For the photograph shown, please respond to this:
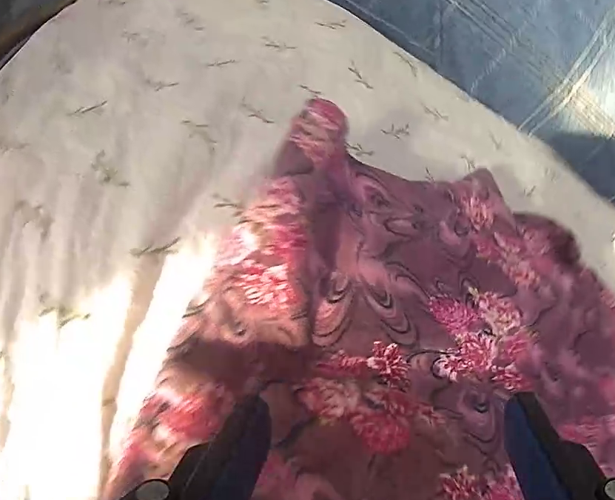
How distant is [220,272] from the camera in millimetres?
201

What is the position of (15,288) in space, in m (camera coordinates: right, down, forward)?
(-0.136, 0.014, 0.178)

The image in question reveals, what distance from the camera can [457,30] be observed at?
0.39m

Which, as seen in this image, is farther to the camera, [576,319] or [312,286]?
[576,319]

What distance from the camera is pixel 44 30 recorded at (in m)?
0.25

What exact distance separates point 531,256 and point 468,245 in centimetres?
5.5

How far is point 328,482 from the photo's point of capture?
0.17 m

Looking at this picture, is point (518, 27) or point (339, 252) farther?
point (518, 27)

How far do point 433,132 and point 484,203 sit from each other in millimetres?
93

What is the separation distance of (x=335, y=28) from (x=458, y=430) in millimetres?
313

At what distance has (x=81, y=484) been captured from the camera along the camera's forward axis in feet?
0.51

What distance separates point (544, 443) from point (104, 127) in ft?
0.83

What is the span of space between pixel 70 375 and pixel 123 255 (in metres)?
0.06

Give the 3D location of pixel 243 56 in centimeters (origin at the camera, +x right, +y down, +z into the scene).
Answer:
(-4.9, -13.6, 30.1)

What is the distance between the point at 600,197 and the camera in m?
0.45

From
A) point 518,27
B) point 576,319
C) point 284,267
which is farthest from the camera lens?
point 518,27

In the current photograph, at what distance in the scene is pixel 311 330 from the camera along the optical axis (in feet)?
0.65

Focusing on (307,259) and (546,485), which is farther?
(307,259)

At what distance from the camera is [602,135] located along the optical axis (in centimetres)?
41.9

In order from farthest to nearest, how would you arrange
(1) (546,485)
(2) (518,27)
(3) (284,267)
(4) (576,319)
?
(2) (518,27) > (4) (576,319) > (3) (284,267) > (1) (546,485)

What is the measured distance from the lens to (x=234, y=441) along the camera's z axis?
0.10 m

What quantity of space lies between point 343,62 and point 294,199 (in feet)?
0.55

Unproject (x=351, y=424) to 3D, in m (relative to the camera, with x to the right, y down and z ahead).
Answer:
(0.017, 0.072, 0.179)
